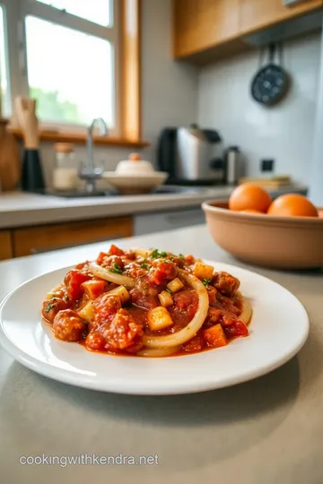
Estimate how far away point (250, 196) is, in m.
0.839
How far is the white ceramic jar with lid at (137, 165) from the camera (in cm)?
200.4
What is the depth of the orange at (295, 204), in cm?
75.4
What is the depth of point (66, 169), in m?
2.094
